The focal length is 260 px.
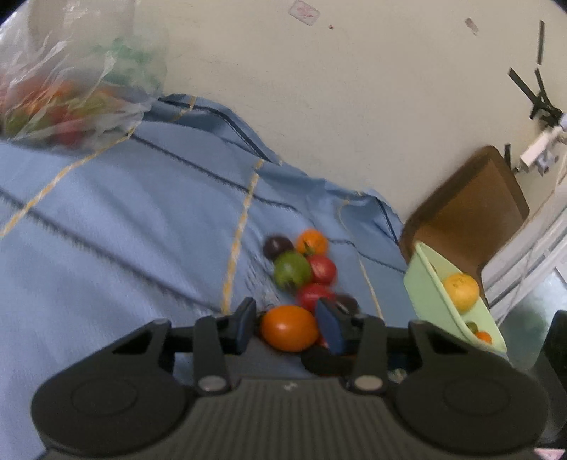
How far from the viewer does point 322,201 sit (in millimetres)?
359

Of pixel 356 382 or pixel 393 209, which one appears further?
pixel 393 209

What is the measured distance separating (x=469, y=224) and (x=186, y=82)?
55.8 cm

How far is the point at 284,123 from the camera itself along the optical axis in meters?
0.326

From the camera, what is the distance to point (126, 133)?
0.217 m

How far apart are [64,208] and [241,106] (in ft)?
0.821

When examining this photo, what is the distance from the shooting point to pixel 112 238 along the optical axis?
0.136 meters

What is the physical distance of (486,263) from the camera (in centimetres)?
58.4

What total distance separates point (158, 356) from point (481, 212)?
0.572m

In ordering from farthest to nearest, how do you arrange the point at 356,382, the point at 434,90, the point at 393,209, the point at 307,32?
the point at 393,209
the point at 434,90
the point at 307,32
the point at 356,382

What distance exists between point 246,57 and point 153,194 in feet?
0.677

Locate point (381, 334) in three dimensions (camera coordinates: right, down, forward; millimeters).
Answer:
(32, 32, 85)

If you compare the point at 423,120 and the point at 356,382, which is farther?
the point at 423,120

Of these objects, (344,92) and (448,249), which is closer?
(344,92)

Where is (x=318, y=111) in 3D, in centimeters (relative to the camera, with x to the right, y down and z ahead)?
(3.7, -17.4, 31.8)

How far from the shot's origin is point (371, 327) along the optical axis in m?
0.091

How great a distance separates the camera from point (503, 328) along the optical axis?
523 mm

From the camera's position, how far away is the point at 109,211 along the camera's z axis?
0.147 metres

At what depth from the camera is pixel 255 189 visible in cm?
27.8

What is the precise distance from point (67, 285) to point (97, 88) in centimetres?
18.2

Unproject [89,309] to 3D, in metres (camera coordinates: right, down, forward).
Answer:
(-0.100, 0.033, 0.100)

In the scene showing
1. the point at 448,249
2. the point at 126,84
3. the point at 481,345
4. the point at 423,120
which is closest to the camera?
the point at 126,84

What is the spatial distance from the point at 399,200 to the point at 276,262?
31.6 cm
